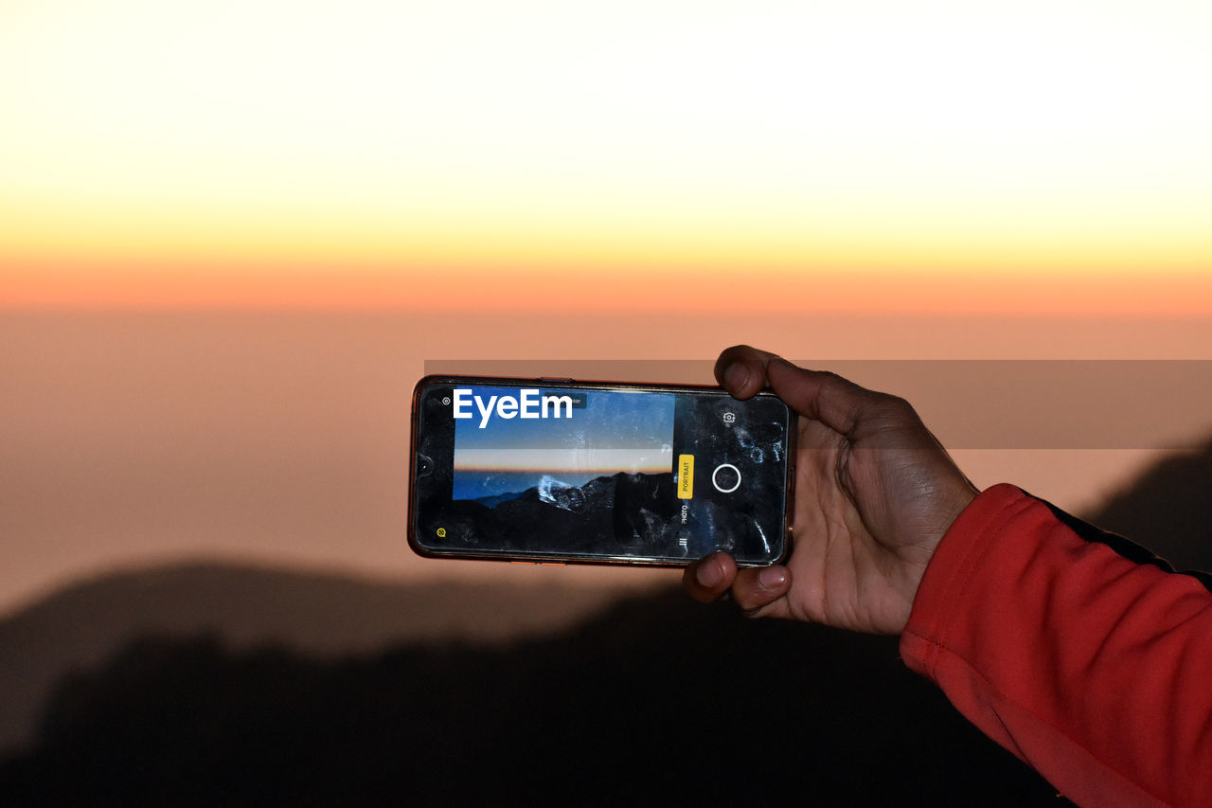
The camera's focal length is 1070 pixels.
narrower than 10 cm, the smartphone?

yes

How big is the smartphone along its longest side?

16.0 cm

